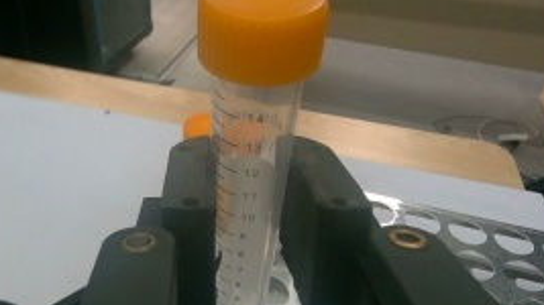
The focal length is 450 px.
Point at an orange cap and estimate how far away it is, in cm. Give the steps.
Position in the image: (261, 9)
Edges: (198, 28), (324, 28)
Apparent size = 324 − 198 = 126 px
Actual size ≈ 1.8 cm
Distance = focal length × actual size / apparent size = 450 × 1.8 / 126 = 6.4 cm
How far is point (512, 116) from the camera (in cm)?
179.9
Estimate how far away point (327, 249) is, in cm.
7.4
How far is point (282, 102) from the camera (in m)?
0.069
